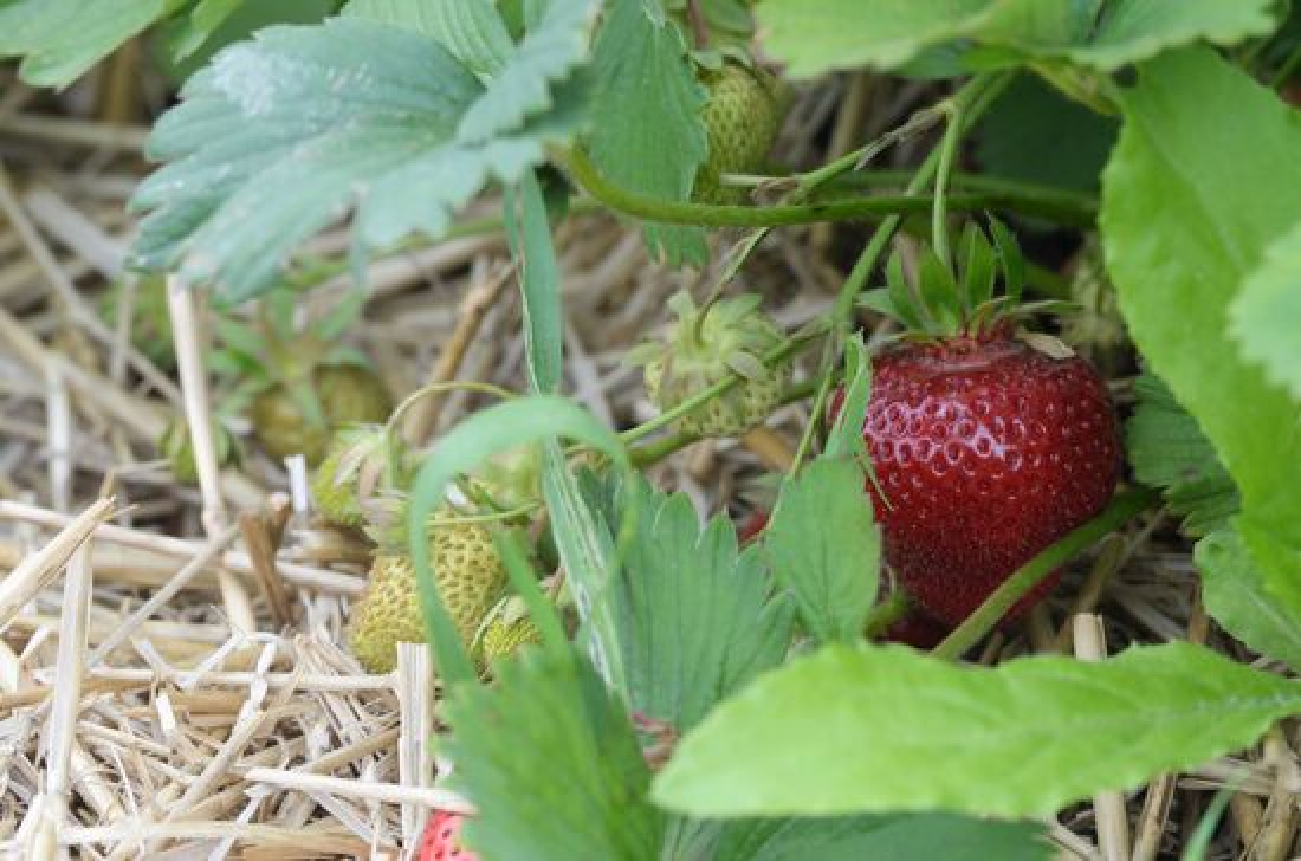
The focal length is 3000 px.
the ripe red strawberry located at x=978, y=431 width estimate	3.0 centimeters
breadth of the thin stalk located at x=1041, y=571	0.3 centimeters
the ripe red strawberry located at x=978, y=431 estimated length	4.5 centimeters
